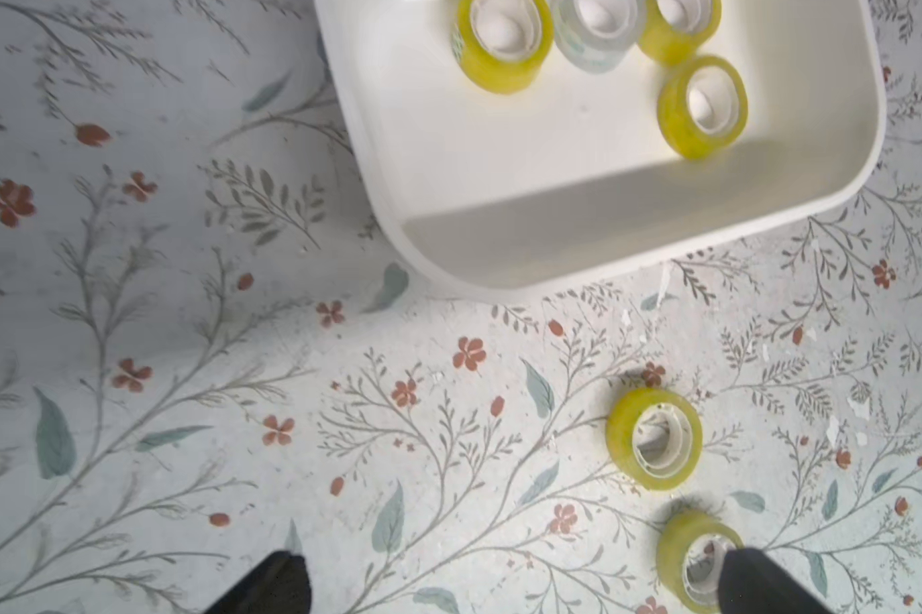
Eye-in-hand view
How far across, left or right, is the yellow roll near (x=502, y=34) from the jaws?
left by 0.1in
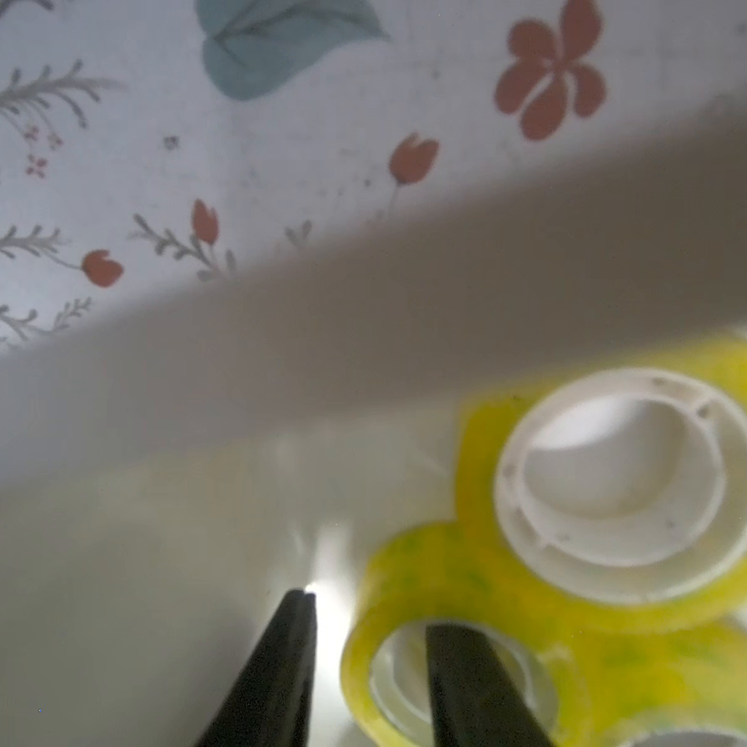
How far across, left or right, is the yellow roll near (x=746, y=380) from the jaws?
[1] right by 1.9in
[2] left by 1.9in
[1] right by 1.9in
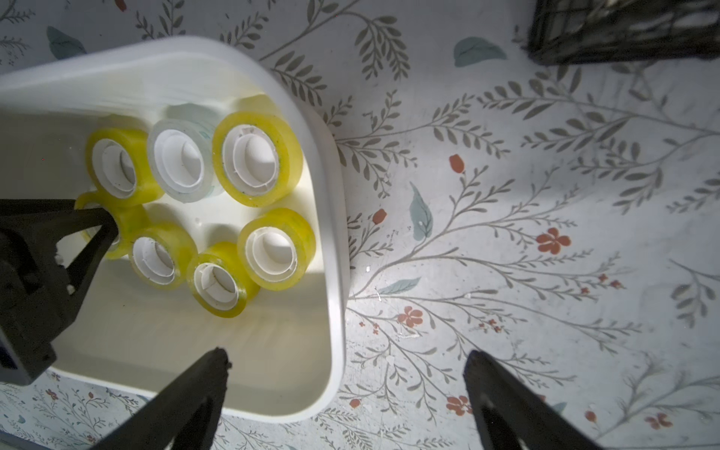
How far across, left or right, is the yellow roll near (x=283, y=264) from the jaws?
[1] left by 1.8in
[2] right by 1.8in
[1] left by 1.8in
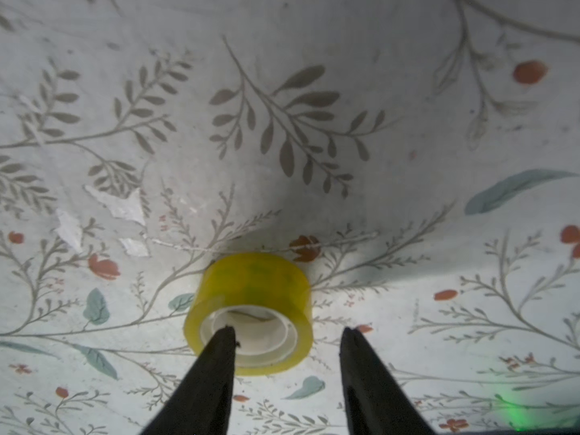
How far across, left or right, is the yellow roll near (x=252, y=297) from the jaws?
left by 0.6in
